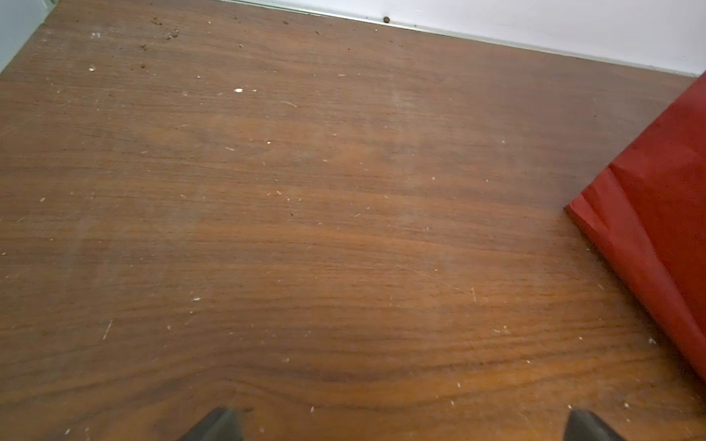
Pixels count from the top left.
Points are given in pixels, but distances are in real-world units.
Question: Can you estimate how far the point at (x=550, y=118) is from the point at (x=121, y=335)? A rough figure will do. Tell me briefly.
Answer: Looks like 37 centimeters.

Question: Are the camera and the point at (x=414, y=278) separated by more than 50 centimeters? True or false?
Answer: False.

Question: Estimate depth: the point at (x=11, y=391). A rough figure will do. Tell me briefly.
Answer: Roughly 17 centimeters from the viewpoint.

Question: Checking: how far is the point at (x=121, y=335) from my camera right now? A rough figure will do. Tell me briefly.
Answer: Maybe 19 centimeters.

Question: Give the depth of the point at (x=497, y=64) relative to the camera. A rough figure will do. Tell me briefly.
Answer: The camera is 36 centimeters from the point at (x=497, y=64).

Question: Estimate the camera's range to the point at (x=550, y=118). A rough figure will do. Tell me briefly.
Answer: Roughly 32 centimeters from the viewpoint.

